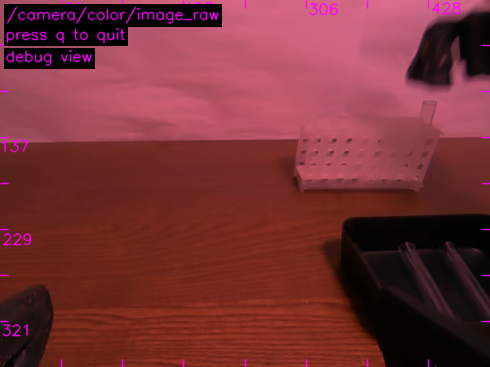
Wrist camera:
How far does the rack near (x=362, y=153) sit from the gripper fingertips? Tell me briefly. About 425 mm.
